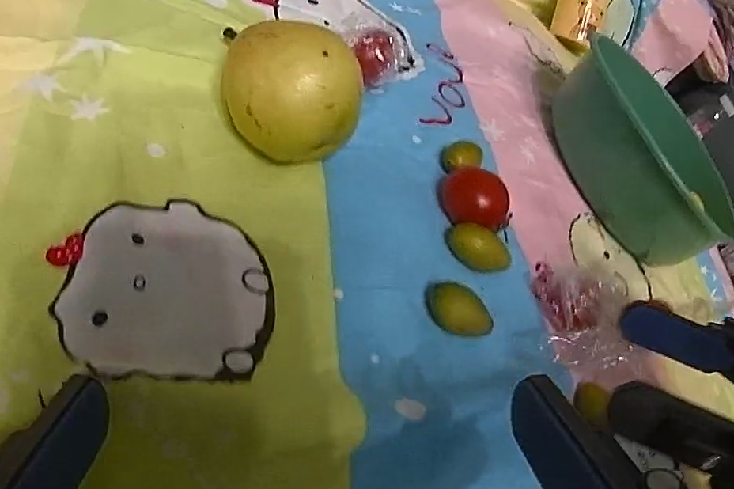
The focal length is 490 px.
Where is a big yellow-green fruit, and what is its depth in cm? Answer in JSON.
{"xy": [289, 75], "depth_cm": 16.6}
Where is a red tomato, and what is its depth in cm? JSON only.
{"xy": [470, 193], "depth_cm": 21.8}
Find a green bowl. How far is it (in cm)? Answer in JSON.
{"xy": [637, 161], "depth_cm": 26.7}
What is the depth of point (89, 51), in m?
0.178
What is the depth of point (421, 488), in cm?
14.3
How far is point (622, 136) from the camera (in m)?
0.272
